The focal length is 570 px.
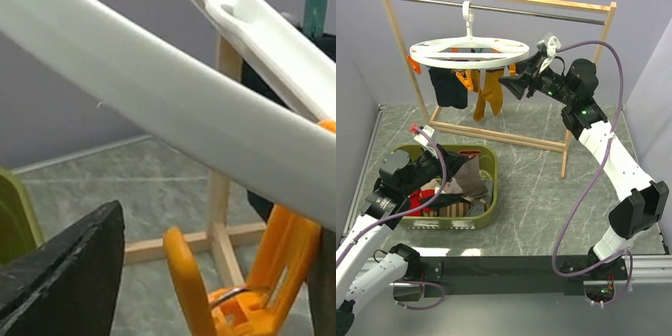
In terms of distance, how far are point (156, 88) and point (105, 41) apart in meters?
0.013

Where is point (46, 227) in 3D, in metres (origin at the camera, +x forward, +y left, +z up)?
(0.753, 0.154, -0.075)

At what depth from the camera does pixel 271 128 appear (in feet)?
0.340

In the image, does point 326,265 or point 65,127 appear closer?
point 326,265

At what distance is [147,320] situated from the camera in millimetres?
649

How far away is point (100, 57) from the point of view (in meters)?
0.110

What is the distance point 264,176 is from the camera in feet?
0.350

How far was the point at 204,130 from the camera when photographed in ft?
0.350

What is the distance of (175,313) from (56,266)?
57.2 centimetres

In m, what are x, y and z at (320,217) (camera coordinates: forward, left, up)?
(0.107, -0.029, -0.009)

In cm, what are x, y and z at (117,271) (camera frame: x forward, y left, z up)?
(14.0, 1.2, -2.5)

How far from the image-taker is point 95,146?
2.983ft

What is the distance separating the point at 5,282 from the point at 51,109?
765 mm

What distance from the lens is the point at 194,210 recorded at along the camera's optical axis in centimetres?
77.1

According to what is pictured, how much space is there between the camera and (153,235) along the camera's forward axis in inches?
29.18

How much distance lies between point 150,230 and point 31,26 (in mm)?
639

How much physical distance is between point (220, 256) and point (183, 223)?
3.86 inches

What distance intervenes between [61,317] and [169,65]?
4.8 cm

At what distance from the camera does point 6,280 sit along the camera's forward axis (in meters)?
0.097
